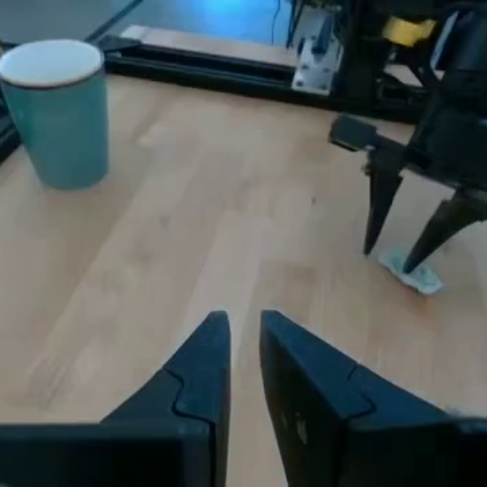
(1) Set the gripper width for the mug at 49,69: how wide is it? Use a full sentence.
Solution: The true width of the mug at 49,69 is 8.2 cm.
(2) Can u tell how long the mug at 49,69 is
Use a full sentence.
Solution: In the real world, the longest dimension of the mug at 49,69 is about 13.4 cm.
